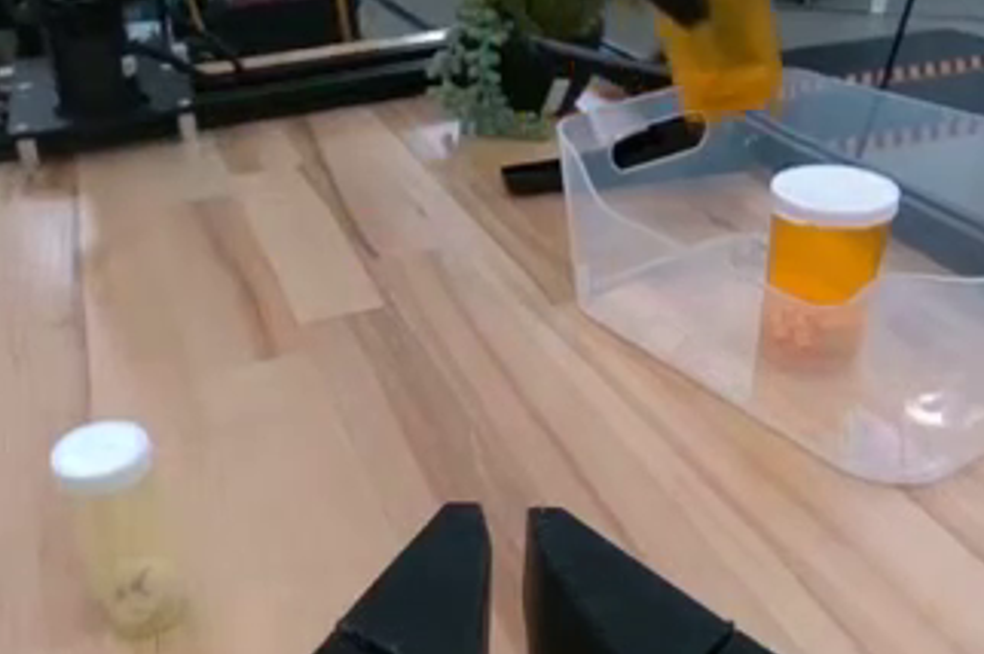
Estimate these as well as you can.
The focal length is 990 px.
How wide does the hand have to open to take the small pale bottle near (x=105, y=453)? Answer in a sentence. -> The small pale bottle near (x=105, y=453) has a width of 2.4 centimeters.
